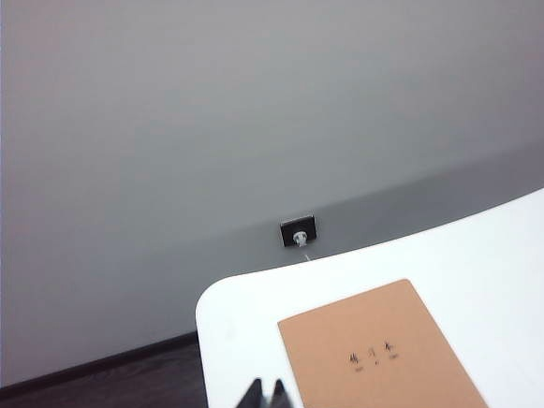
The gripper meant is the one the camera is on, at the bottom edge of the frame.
fingertips → the notebook:
17 inches.
